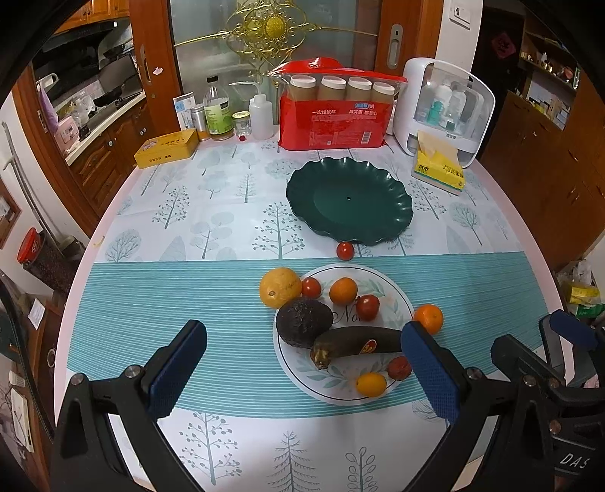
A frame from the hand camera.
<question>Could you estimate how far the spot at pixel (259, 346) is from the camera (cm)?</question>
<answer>28.3 centimetres.</answer>
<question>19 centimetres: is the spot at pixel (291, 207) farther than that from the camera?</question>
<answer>Yes.</answer>
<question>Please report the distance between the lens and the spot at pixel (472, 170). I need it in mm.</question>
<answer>558 millimetres.</answer>
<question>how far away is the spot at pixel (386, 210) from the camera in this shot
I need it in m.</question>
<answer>0.416 metres.</answer>
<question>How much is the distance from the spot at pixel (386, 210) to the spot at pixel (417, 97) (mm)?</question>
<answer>322 millimetres.</answer>
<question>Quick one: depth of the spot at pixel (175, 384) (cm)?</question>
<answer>7.2 centimetres.</answer>
